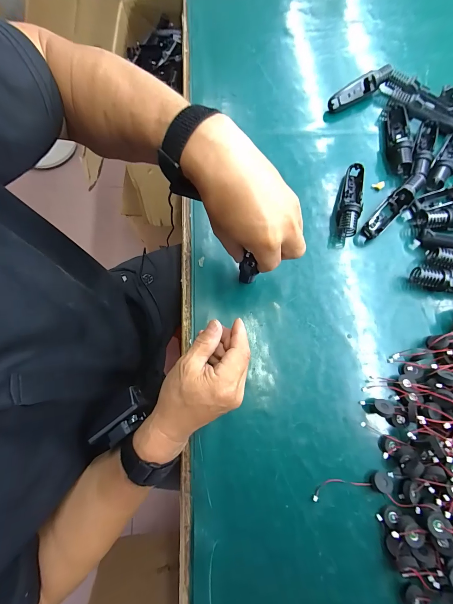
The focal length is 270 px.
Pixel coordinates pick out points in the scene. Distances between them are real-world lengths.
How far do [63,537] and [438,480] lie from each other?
0.388 m

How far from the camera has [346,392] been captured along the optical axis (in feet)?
1.100

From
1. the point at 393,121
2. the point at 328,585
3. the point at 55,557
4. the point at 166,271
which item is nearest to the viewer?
the point at 55,557

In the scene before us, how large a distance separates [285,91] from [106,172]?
899 mm

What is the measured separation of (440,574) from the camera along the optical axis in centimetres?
27.0

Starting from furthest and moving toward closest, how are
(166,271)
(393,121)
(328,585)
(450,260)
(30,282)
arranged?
1. (166,271)
2. (393,121)
3. (450,260)
4. (328,585)
5. (30,282)

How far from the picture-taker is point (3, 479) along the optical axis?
0.198 meters

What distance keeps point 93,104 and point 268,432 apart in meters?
0.384

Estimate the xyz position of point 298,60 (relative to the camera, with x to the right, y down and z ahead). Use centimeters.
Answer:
(13.2, -44.5, 49.4)

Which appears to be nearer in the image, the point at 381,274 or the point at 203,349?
the point at 203,349

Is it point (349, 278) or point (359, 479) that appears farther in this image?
point (349, 278)

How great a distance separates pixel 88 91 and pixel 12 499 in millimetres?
341

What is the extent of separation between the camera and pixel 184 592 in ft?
0.925

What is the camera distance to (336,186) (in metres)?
0.417

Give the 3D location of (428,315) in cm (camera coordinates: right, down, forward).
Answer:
(29.2, 2.0, 38.7)

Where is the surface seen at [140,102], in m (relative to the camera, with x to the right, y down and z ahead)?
(-0.073, -0.168, 0.226)

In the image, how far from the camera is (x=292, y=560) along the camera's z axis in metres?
0.291

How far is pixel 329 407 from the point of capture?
1.087ft

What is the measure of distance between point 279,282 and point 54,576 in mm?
394

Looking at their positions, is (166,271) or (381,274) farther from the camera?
(166,271)

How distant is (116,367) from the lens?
34.2 cm

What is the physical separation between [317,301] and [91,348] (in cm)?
29.0

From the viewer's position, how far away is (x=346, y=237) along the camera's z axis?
39.6 cm
